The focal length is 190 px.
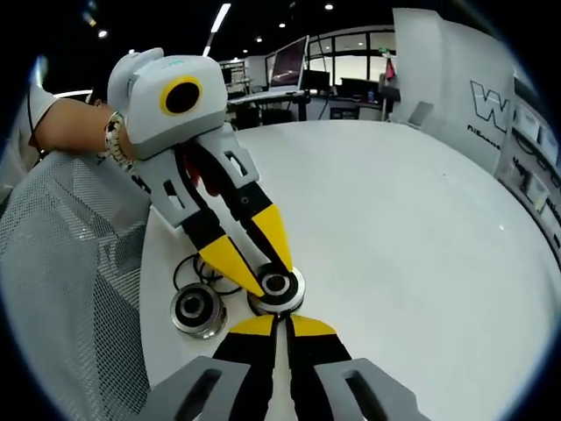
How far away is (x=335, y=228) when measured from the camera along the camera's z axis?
19.2cm

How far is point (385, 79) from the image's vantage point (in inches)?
59.06

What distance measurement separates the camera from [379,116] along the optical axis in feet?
6.100

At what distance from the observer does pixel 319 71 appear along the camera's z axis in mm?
1935

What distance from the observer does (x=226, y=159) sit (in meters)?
0.128

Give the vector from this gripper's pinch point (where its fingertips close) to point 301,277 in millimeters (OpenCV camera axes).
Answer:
(9, -23, 3)

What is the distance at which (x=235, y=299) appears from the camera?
0.444 ft

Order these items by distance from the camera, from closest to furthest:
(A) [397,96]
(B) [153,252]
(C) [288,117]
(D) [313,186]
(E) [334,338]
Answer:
(E) [334,338] → (B) [153,252] → (D) [313,186] → (A) [397,96] → (C) [288,117]

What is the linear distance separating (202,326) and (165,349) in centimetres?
4.8

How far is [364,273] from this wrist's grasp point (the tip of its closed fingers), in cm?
7.4

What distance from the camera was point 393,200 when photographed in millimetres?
231

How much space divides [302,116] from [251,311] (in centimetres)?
81.7

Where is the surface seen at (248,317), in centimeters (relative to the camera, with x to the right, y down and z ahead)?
(-2.6, 7.0, 12.5)

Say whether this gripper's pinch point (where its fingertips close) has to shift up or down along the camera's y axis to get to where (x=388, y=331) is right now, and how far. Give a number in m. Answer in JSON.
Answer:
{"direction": "down", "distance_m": 0.021}

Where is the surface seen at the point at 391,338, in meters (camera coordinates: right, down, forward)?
(0.082, 0.087, 0.102)

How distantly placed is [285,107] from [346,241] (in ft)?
8.679

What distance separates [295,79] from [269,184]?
53.4 centimetres

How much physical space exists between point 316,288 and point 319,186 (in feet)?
0.516

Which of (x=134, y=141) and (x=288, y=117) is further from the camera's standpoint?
(x=288, y=117)

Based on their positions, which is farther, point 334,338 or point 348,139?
point 348,139

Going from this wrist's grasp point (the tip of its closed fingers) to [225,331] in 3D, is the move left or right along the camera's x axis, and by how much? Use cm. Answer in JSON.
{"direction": "left", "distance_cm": 4.6}

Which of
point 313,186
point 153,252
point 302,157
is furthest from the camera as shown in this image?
point 302,157

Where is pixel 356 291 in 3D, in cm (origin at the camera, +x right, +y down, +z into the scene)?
(6.0, 5.6, 13.7)

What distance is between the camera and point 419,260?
15.3 cm

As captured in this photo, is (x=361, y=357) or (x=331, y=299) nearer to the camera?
(x=361, y=357)

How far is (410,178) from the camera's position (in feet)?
0.939

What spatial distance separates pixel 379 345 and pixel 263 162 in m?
0.316
